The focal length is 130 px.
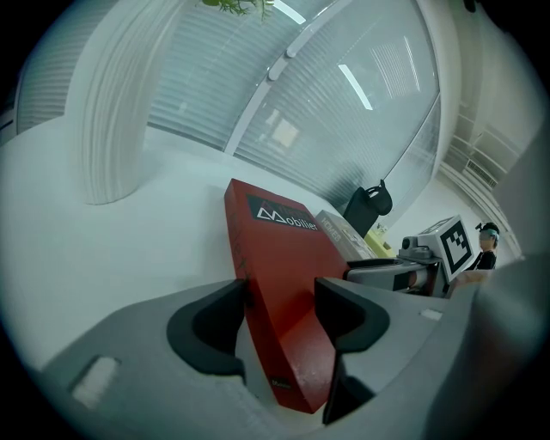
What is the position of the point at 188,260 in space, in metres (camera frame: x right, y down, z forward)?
(-0.083, 0.040, 0.105)

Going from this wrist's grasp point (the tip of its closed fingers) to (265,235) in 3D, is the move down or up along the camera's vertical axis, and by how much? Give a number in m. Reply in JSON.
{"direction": "up", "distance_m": 0.037}

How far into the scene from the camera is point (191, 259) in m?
0.11

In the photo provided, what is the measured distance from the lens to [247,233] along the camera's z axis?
111 millimetres

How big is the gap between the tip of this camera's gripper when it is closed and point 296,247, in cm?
3.2

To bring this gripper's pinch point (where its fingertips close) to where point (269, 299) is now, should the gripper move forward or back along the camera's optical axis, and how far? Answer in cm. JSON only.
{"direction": "back", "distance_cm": 3.0}

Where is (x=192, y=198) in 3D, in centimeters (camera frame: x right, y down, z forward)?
(-11.8, -2.7, 16.2)

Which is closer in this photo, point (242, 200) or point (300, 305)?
point (300, 305)

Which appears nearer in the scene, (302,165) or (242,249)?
(242,249)

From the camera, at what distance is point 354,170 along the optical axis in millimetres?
709

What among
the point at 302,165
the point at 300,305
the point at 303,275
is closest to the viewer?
the point at 300,305

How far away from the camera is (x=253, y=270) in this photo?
0.307 feet

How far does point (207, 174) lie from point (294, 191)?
33.9cm

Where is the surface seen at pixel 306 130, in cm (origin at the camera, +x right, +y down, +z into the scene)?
(11.8, -34.9, 45.0)

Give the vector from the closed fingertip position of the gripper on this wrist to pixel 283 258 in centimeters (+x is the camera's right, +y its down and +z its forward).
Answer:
(-0.2, -1.8, 0.1)

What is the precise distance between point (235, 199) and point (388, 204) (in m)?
1.06

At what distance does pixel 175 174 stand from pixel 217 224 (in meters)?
0.12

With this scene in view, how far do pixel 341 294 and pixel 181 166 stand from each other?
28.6cm

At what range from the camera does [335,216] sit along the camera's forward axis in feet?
1.26

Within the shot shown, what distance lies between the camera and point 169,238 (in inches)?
4.21

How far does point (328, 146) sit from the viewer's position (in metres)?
0.54

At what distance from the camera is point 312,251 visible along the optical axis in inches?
5.24

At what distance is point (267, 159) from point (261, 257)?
46.1 centimetres

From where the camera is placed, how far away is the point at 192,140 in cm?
30.7

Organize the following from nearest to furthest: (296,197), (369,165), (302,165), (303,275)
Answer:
(303,275), (296,197), (302,165), (369,165)

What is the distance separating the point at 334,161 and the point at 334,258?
62.3cm

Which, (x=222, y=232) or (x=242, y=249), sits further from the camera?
(x=222, y=232)
